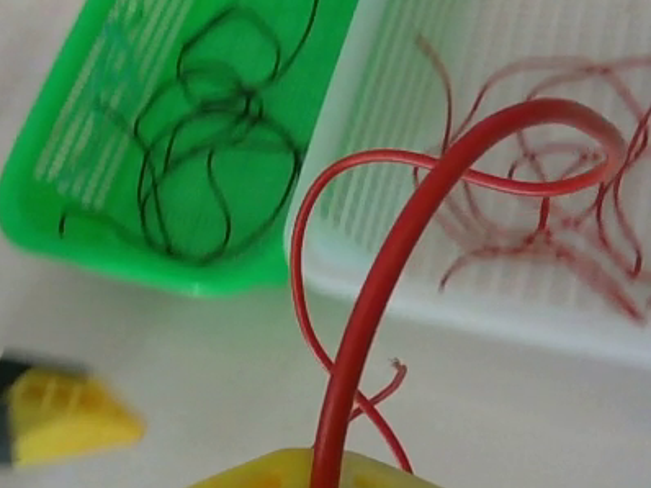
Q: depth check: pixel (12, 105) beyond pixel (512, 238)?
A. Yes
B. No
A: A
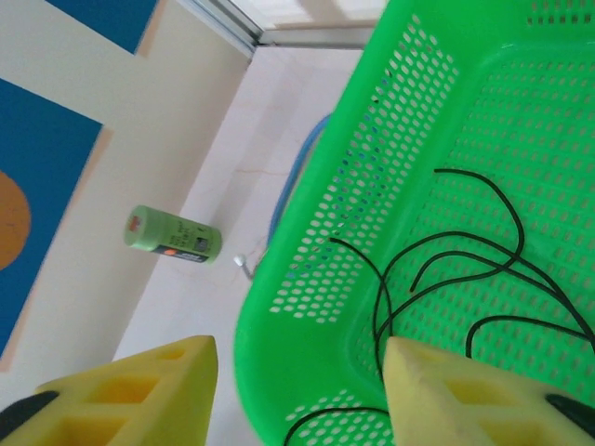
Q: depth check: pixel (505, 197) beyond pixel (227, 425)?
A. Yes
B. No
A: B
